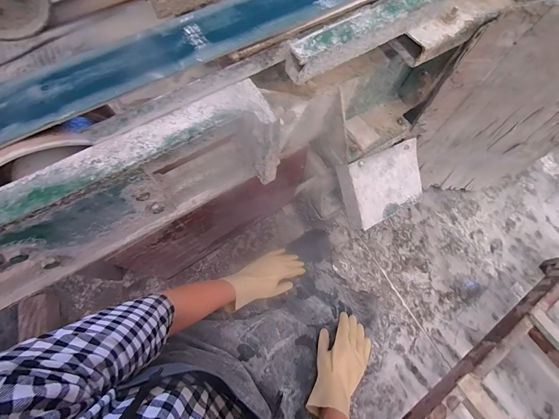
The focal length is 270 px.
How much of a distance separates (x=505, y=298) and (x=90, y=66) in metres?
1.499

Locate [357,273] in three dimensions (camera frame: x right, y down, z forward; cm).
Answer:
(31.4, 25.7, 110.9)

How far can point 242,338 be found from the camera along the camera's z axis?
47.8 centimetres

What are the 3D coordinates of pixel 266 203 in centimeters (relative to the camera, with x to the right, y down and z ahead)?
(-4.8, -2.1, 101.5)

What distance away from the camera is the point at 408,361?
1.010 m

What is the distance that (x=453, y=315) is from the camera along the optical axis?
3.501 ft

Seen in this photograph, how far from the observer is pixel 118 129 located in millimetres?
429

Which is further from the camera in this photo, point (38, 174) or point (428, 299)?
point (428, 299)

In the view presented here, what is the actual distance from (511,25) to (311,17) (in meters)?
0.460

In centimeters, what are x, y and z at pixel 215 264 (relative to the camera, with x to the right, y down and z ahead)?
(-25.8, 22.1, 109.8)

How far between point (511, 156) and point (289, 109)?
0.912 metres

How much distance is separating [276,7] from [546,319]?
4.015 ft

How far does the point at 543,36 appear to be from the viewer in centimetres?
61.4

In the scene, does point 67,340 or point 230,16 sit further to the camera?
point 230,16

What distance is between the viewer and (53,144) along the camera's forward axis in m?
0.424

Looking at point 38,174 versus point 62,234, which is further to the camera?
point 62,234

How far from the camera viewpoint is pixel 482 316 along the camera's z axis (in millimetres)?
1072

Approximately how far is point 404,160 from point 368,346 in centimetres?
57.8

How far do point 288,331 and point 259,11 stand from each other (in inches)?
24.29

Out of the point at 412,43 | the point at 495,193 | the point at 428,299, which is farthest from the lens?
the point at 495,193

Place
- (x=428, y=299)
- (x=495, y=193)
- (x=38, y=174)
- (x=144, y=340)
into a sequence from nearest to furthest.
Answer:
1. (x=144, y=340)
2. (x=38, y=174)
3. (x=428, y=299)
4. (x=495, y=193)

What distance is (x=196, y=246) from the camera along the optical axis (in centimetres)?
95.4

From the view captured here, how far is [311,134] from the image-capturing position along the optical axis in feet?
2.601
